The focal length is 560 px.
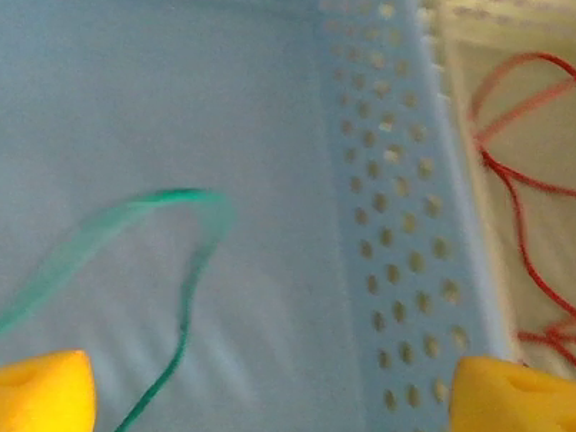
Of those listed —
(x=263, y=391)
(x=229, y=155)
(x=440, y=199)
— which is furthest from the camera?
(x=229, y=155)

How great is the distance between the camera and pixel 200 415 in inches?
8.39

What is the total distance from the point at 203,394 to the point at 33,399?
5.81 inches

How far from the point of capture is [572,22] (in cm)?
34.8

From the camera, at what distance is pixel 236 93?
0.27 meters

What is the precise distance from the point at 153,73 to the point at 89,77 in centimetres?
3.0

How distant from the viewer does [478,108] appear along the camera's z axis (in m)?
0.32

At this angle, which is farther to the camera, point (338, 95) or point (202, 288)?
point (338, 95)

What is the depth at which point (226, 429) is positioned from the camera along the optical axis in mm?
214

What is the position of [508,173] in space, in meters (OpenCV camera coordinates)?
(0.120, -0.023, 0.309)

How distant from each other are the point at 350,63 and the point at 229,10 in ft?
0.25

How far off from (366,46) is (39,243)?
0.16m

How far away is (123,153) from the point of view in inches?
9.49

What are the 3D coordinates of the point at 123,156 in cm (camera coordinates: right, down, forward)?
(-7.1, -2.6, 24.1)

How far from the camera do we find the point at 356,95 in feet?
0.84

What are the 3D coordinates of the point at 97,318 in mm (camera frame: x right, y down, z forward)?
(-72, 39, 213)

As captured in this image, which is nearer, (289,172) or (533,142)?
(289,172)

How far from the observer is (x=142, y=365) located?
212 millimetres

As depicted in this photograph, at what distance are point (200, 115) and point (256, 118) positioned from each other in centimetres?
2.7

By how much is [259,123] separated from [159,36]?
2.59 inches

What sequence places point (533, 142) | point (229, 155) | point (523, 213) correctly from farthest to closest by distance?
1. point (533, 142)
2. point (523, 213)
3. point (229, 155)

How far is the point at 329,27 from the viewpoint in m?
0.28

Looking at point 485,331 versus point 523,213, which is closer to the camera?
point 485,331
